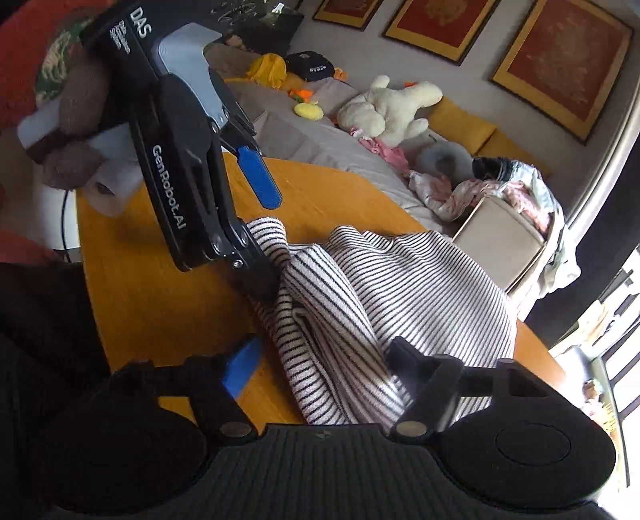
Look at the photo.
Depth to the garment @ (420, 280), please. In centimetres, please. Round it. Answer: Close to 25 cm.
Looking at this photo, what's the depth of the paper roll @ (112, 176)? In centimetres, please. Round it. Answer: The paper roll @ (112, 176) sits about 13 cm away.
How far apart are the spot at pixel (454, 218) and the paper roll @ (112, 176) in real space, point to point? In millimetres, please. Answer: That's roughly 1010 mm.
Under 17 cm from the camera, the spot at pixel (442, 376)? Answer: Yes.
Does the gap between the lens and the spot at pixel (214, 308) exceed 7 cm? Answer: Yes.
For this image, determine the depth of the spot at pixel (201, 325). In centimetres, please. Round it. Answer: About 17 cm.
